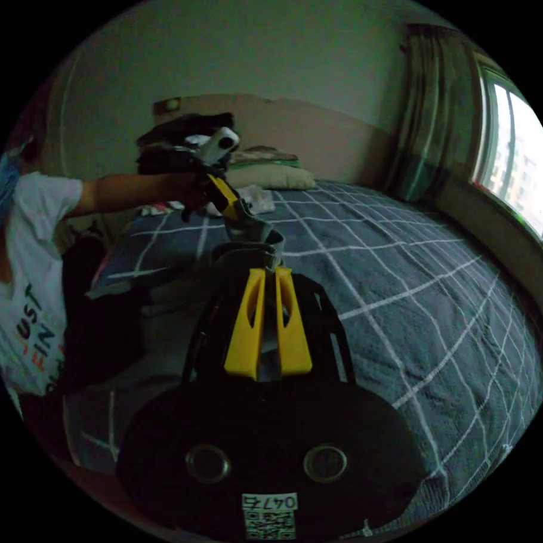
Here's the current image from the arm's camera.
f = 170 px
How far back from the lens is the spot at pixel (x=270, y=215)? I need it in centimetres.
69.6 cm
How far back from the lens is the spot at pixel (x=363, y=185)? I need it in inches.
59.9 in
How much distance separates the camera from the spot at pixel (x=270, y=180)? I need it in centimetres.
90.6 cm
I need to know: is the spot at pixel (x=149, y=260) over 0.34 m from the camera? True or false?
True
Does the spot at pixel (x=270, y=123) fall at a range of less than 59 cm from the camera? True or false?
False
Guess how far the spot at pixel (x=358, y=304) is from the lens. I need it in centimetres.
37.0 cm
